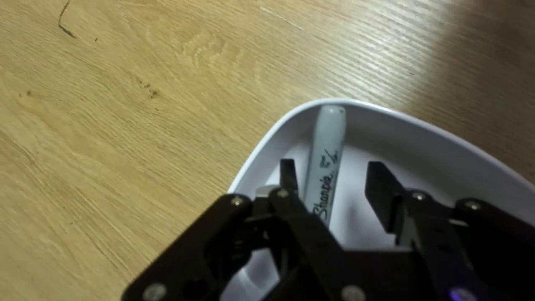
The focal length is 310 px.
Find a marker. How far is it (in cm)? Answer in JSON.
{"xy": [328, 155], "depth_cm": 17.7}
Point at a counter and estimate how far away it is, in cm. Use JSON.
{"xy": [167, 112], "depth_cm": 27.0}
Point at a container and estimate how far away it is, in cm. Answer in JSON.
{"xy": [389, 136], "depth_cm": 20.4}
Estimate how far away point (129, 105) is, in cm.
27.9
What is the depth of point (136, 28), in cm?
28.2
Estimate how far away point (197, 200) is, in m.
0.259
